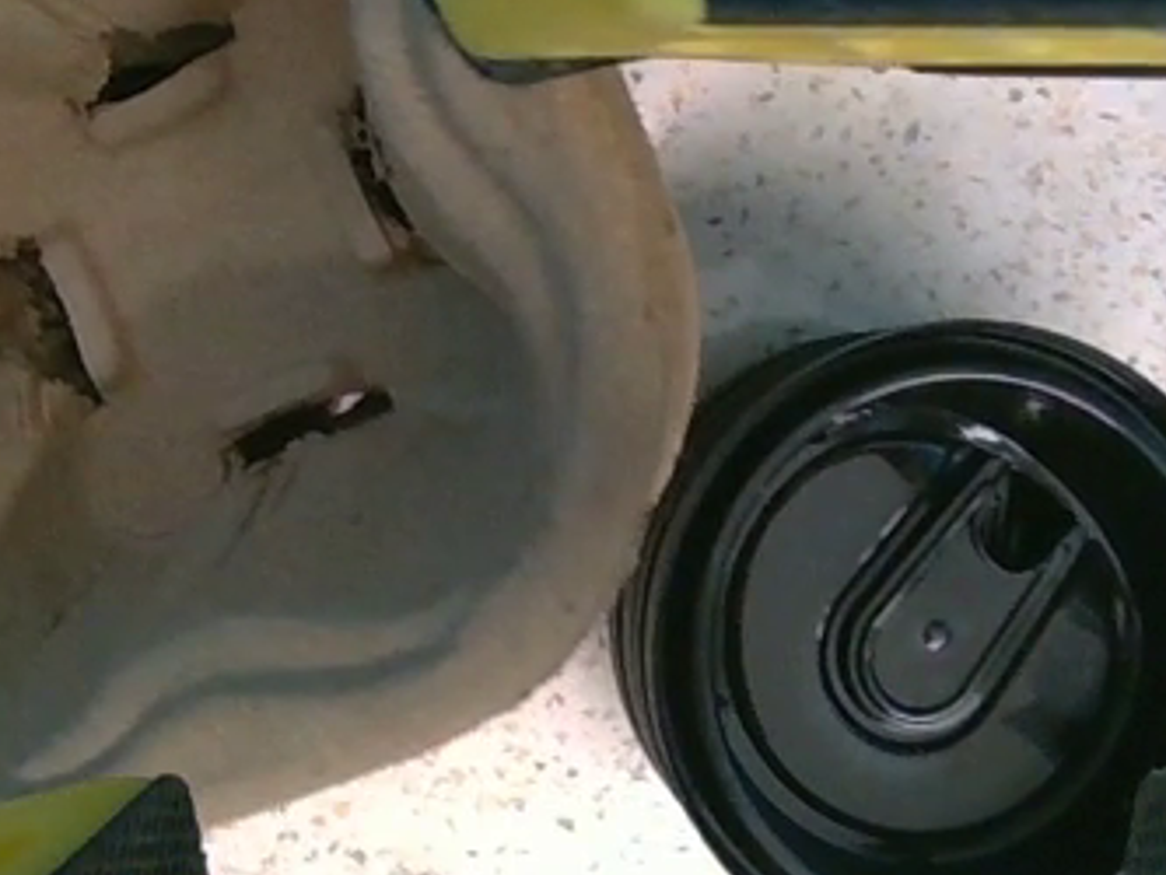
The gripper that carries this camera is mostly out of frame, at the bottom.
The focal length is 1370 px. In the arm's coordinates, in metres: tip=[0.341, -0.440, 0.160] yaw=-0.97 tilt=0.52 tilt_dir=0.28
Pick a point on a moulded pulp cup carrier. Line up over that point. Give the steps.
Moulded pulp cup carrier: at (120, 215)
Going straight down, the gripper lands at: (517, 563)
Offset right in the image ≈ -0.052 m
Offset up in the image ≈ 0.051 m
Image right, in the arm's axes = (cos(yaw), sin(yaw)) = (cos(-0.97), sin(-0.97)) = (0.565, -0.825)
Image up, in the arm's axes = (-sin(yaw), cos(yaw)) = (0.825, 0.565)
Move = offset right × image right + offset up × image up = -0.052 × (0.565, -0.825) + 0.051 × (0.825, 0.565) = (0.013, 0.072) m
New position = tip + move = (0.341, -0.440) + (0.013, 0.072) = (0.354, -0.368) m
Length of the move = √(0.013² + 0.072²) = 0.073 m
Lined up already (within 0.02 m)? 0.073 ≥ 0.02, so no
